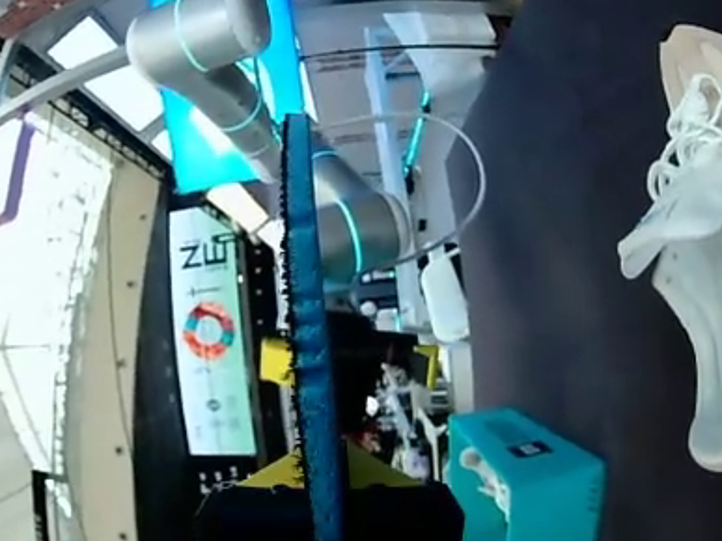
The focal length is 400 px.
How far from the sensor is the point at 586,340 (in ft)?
1.487

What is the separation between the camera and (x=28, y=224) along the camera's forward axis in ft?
11.747

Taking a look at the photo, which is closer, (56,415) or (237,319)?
(56,415)

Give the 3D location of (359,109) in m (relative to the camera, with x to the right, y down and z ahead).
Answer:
(-0.003, -1.869, 4.308)

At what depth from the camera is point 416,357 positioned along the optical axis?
291 mm

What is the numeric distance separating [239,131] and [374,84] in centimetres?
218.9

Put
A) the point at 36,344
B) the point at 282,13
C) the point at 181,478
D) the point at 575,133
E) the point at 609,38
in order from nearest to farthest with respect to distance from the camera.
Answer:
the point at 609,38 < the point at 575,133 < the point at 282,13 < the point at 36,344 < the point at 181,478

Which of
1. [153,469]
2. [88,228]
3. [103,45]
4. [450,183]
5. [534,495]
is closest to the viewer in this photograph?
[534,495]

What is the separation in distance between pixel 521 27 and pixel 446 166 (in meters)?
0.600

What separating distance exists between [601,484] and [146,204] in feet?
22.238

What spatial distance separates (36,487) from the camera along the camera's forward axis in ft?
10.338

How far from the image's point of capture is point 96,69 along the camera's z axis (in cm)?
163.9

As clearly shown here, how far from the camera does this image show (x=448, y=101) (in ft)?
7.629

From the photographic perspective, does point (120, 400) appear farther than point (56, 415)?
Yes

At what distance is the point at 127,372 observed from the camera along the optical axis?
4.990m

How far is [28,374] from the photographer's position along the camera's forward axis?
3.532 meters

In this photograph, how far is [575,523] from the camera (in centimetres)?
37.1

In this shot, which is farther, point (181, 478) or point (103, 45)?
point (181, 478)

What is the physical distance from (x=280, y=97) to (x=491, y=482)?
158.1cm

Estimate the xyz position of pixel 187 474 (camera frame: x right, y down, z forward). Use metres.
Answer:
(-2.951, 3.490, 5.646)

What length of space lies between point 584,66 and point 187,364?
23.144 ft

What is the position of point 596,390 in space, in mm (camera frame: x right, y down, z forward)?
(305, 148, 426)

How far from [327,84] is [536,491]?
4.187 m
